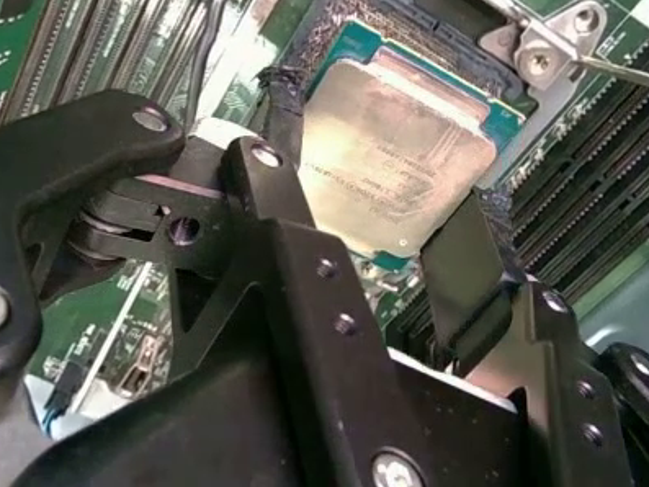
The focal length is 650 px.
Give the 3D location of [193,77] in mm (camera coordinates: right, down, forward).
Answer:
(-31, -40, 154)

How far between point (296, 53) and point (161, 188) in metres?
0.06

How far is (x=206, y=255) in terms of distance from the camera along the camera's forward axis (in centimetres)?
10.9

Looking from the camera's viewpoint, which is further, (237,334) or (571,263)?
(571,263)

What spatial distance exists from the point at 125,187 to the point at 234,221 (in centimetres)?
1.7

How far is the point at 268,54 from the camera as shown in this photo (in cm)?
15.0

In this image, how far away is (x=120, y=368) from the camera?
218 mm

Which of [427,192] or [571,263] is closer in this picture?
[427,192]

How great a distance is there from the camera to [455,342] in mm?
134

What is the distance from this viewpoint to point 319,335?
0.07 metres

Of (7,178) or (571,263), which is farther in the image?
(571,263)

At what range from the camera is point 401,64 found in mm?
139

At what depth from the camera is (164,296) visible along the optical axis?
0.20m

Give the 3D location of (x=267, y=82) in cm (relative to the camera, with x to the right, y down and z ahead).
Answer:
(-1.3, -3.5, 14.1)

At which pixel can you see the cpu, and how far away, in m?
(414, 116), 0.138 m

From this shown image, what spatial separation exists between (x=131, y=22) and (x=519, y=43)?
8.8 cm

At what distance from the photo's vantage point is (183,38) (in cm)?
14.8
